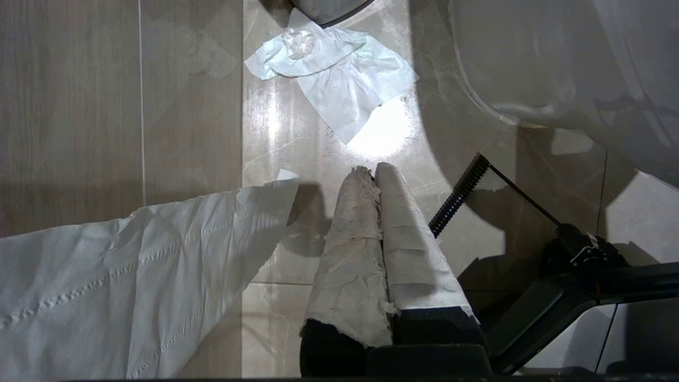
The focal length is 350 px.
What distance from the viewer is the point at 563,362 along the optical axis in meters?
0.33

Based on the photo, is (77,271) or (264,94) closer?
(77,271)

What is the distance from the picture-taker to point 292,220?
58.5 cm

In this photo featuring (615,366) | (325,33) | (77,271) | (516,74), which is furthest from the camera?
(325,33)

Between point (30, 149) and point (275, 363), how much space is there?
535 millimetres

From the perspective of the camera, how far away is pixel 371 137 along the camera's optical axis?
564mm

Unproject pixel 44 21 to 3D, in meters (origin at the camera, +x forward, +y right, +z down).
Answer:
(0.197, -0.167, -0.099)

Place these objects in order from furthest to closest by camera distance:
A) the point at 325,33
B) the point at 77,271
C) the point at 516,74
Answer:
the point at 325,33 > the point at 516,74 > the point at 77,271

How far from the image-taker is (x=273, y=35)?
21.52 inches

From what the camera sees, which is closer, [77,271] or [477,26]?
[77,271]

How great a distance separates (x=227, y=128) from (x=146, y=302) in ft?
1.29

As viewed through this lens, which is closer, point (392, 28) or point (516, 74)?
point (516, 74)

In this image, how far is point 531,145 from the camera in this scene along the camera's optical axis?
1.839 feet

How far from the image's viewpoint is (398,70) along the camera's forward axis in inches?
21.56

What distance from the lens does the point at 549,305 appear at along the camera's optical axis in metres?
0.36

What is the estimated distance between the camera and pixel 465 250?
582mm

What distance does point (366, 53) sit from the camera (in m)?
0.54

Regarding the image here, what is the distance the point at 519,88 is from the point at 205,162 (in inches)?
16.27

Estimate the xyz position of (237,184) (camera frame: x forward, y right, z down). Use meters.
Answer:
(0.562, -0.163, -0.019)

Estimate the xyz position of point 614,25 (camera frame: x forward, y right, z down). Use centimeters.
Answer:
(20.3, 16.4, -10.1)

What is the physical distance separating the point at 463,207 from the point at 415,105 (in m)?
0.18

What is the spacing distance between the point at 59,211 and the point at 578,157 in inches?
26.34

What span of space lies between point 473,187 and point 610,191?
23.0cm
